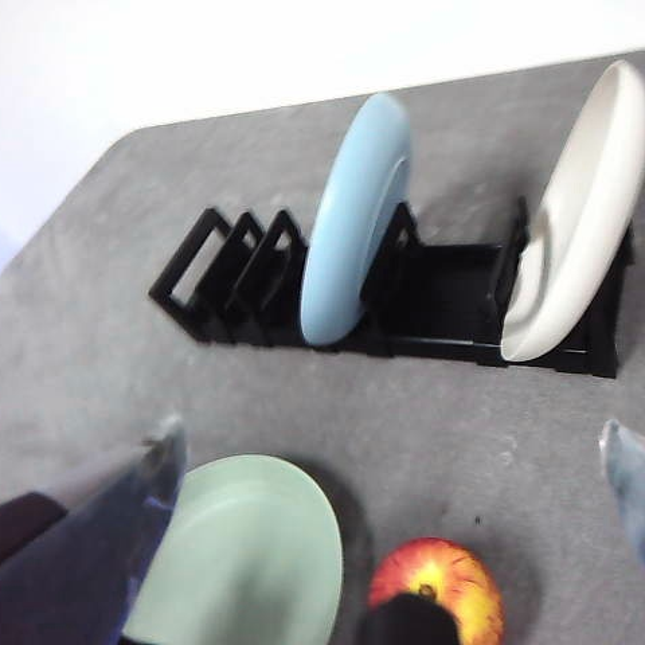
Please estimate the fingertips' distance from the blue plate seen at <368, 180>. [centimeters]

27.8 cm.

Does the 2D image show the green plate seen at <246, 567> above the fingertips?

No.

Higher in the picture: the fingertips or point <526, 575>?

The fingertips.

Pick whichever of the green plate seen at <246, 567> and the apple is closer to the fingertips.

The apple.

